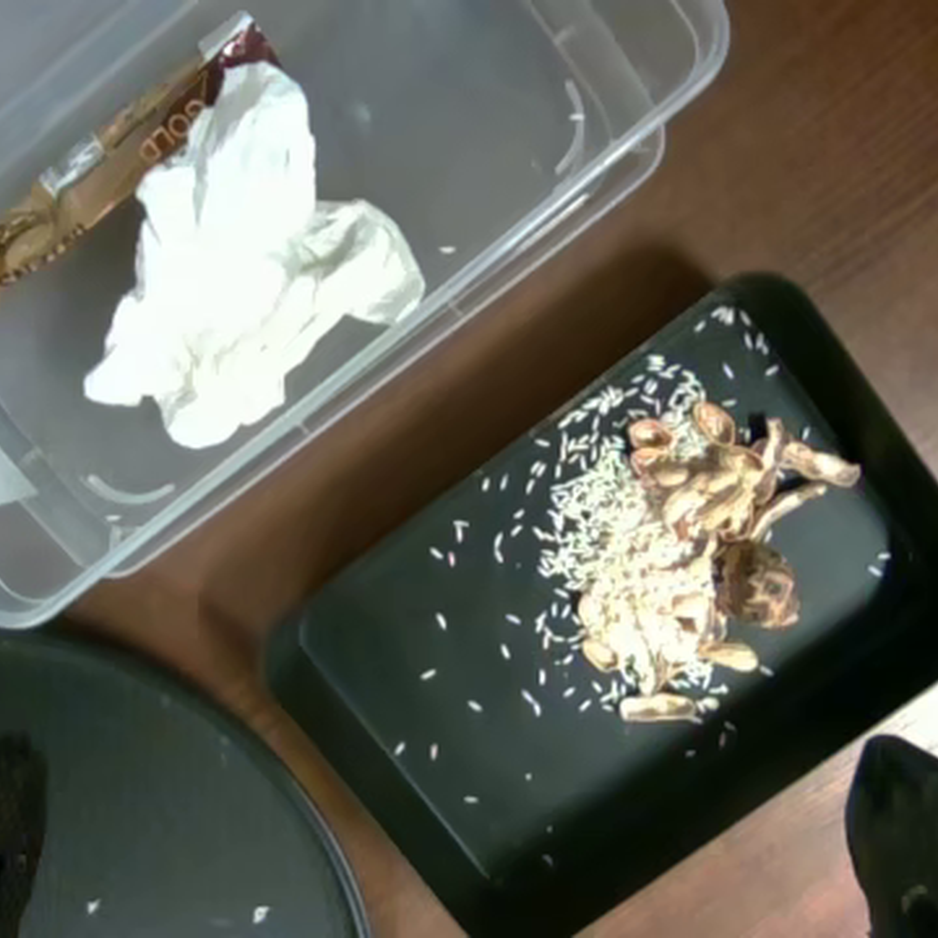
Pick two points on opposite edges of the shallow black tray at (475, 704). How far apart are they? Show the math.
Real size ≈ 28.6 cm
Edge pixels: (381, 819), (900, 430)
Size in pixels = √((900 − 381)² + (819 − 430)²) = 649 px
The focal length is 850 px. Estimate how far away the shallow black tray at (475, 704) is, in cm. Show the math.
Distance = focal length × real size ÷ size in pixels = 850 × 28.6 ÷ 649 = 37.5 cm
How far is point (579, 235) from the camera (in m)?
0.372
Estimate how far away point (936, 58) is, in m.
0.362
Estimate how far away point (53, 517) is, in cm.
35.3
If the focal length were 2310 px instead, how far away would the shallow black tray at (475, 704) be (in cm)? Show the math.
Distance = focal length × real size ÷ size in pixels = 2310 × 28.6 ÷ 649 = 101.8 cm
